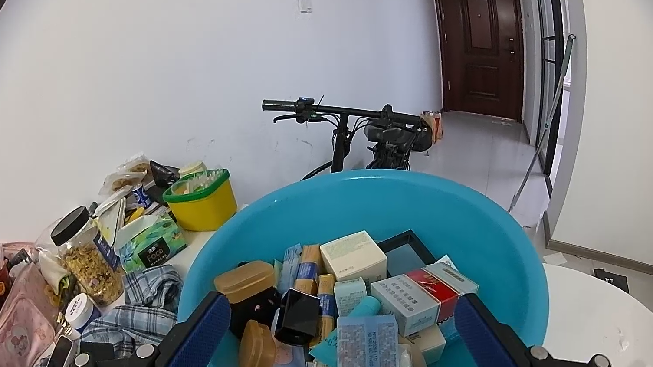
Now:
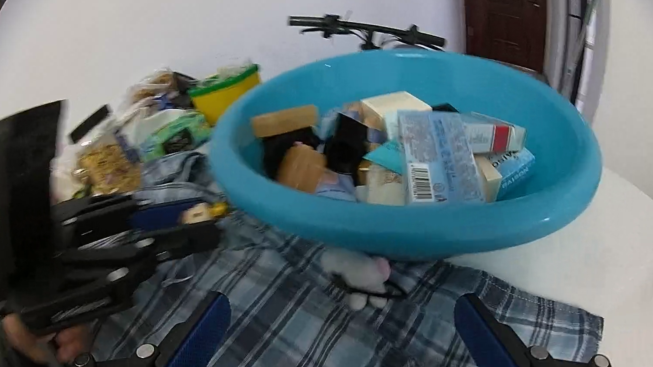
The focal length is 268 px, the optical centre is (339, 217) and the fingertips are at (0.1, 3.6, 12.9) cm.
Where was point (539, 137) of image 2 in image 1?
[493, 272]
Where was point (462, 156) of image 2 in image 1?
out of view
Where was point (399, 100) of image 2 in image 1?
[356, 247]
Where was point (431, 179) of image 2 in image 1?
out of view
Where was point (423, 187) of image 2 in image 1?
out of view
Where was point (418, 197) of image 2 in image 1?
out of view
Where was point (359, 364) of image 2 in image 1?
out of view
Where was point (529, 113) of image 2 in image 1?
[485, 247]
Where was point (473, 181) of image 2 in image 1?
out of view
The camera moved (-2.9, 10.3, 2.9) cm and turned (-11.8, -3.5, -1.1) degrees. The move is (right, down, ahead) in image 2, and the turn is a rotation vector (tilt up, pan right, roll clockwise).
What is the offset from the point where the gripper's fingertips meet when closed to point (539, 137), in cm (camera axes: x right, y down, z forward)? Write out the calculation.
Match in image 1: (493, 272)
Lens distortion: too large to triangulate
Depth: about 20.2 cm
Right of the camera: about 19.9 cm
Down from the camera: about -8.0 cm
From the fingertips = (right, down, depth) - fingertips = (19.9, -8.0, 20.2) - (0.1, 3.6, 12.9) = (19.8, -11.6, 7.3) cm
Is that point where the fingertips would close? no
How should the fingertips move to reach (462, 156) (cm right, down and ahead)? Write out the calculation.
Match in image 1: out of view, so can't triangulate
Depth: about 13.5 cm
Right of the camera: about 6.8 cm
Down from the camera: about -3.4 cm
From the fingertips = (right, down, depth) - fingertips = (6.8, -3.4, 13.5) - (0.1, 3.6, 12.9) = (6.7, -7.0, 0.6) cm
Is that point where the fingertips would close? no
